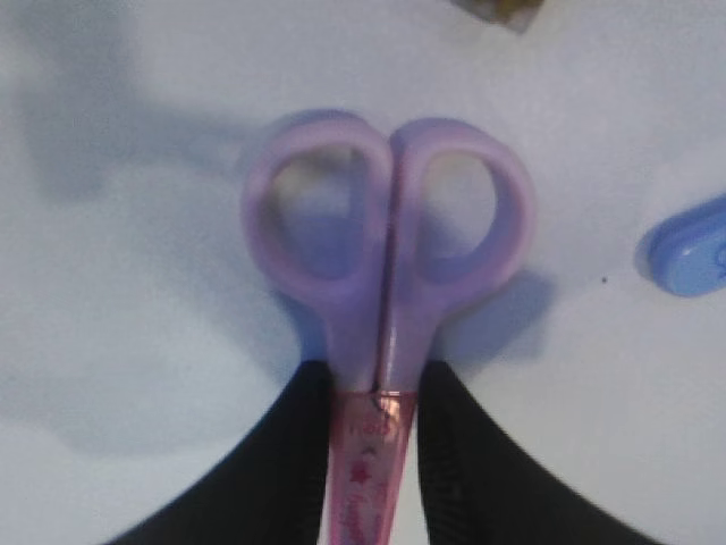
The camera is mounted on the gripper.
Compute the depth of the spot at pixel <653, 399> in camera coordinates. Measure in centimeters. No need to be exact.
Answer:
13 centimeters
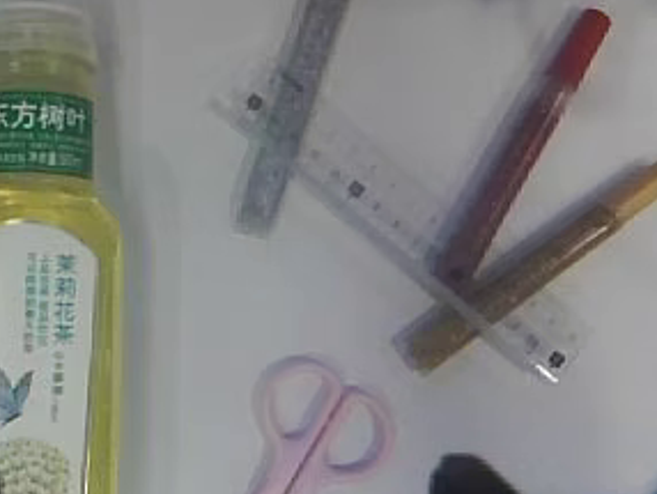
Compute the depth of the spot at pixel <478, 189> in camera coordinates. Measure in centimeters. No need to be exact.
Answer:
45 centimeters
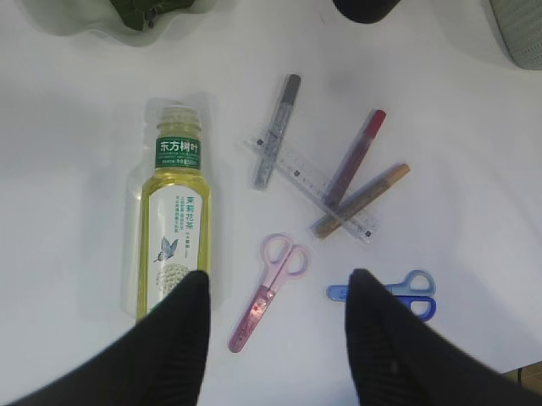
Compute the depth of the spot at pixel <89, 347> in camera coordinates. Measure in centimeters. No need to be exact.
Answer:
39 centimeters
